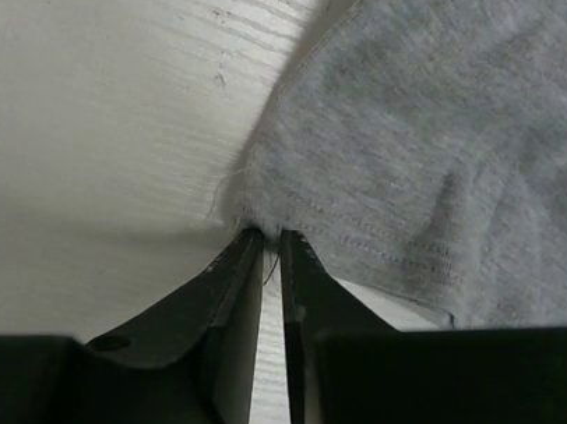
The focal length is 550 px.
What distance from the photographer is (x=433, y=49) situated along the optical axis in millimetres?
148

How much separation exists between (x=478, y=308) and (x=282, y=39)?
0.11 m

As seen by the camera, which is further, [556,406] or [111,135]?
[111,135]

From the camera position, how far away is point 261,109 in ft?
0.48

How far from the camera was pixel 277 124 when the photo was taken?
0.15 m

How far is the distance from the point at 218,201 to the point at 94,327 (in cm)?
4.7

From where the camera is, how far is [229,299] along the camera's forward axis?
10.1cm

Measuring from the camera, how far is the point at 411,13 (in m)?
0.14

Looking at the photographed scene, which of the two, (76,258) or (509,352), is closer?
(509,352)

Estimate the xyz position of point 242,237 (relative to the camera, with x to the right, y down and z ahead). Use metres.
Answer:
(-0.010, 0.006, 0.139)

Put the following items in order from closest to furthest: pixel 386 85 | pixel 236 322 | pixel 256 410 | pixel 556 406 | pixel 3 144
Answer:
pixel 556 406 < pixel 236 322 < pixel 3 144 < pixel 386 85 < pixel 256 410

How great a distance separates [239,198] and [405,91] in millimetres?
56

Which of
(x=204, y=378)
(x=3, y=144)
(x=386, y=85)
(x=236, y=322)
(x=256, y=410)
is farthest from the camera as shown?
(x=256, y=410)

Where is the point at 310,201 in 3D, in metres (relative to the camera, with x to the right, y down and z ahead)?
(0.008, -0.003, 0.155)

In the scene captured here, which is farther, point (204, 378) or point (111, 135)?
point (111, 135)

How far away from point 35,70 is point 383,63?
0.290ft

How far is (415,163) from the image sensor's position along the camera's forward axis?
0.16 metres

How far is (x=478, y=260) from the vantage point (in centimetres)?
17.6

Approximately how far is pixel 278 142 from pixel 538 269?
104mm

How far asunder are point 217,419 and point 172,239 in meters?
0.07

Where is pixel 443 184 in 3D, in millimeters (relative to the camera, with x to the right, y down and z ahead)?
(49, -8, 165)

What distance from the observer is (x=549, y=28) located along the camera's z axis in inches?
6.22

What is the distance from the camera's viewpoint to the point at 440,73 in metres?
0.15
